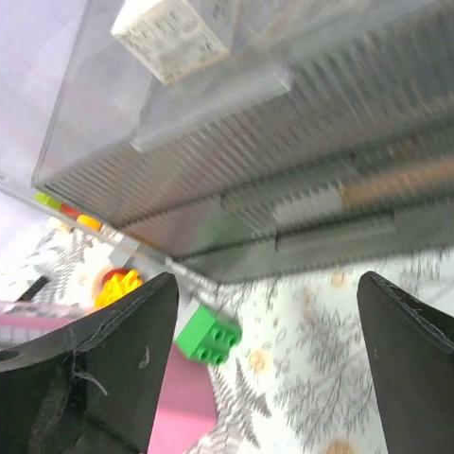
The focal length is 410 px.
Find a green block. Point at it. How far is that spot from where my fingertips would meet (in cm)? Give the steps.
Where the fingertips would meet: pixel (267, 282), depth ≈ 14.9 cm
Green block: pixel (208, 336), depth ≈ 27.3 cm
Ahead = object depth - fingertip depth = 27.3 - 14.9 = 12.4 cm
Right of the fingertips ≈ -4.0 cm
Down from the fingertips ≈ 5.2 cm
Total distance = √(ahead² + right² + down²) = √(12.4² + (-4.0)² + 5.2²) = 14.0 cm
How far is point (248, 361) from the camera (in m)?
0.281
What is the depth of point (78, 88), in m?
0.239
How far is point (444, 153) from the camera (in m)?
0.161
